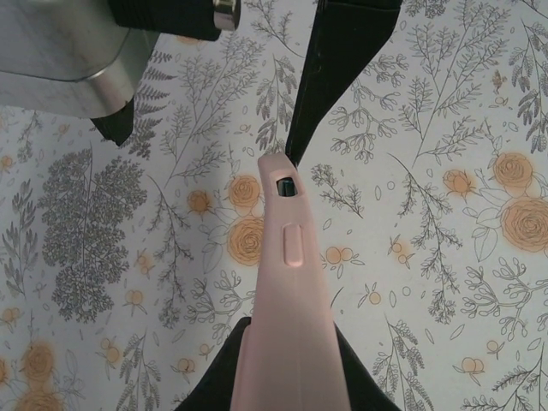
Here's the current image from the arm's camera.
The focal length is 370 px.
Of point (x=56, y=187) and point (x=347, y=281), the one farther from the camera is point (x=56, y=187).
Straight-line distance, point (x=515, y=160) to point (x=467, y=187): 4.1 cm.
Of point (x=98, y=105) and point (x=515, y=160), the one nearer the lens is point (x=98, y=105).
The 3D distance between point (x=467, y=184) and point (x=56, y=187) comes to 35.1 cm.
Looking through the camera, point (x=467, y=184) is about 27.2 cm away.
